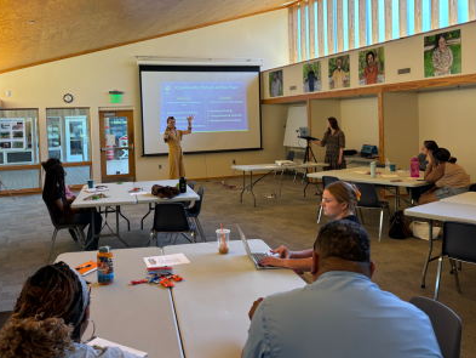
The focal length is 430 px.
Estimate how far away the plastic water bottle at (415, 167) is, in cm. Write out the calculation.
Endpoints: (414, 156), (414, 177)
Real size ≈ 28.1 cm
Apparent size = 177 - 156 = 21 px
Depth = focal length × real size / apparent size = 430 × 28.1 / 21 = 575.4 cm
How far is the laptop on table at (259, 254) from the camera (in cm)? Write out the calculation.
Endpoints: (238, 224), (268, 269)
Real size ≈ 32.3 cm
Apparent size = √((268 - 238)² + (269 - 224)²) = 54 px
Depth = focal length × real size / apparent size = 430 × 32.3 / 54 = 257.2 cm
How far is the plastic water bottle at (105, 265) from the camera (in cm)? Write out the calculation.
Endpoints: (104, 246), (106, 284)
Real size ≈ 20.5 cm
Apparent size = √((106 - 104)² + (284 - 246)²) = 38 px
Depth = focal length × real size / apparent size = 430 × 20.5 / 38 = 232.0 cm
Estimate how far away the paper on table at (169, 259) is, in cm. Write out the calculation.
Endpoints: (144, 263), (187, 258)
Real size ≈ 26.0 cm
Apparent size = √((187 - 144)² + (263 - 258)²) = 43 px
Depth = focal length × real size / apparent size = 430 × 26.0 / 43 = 260.0 cm
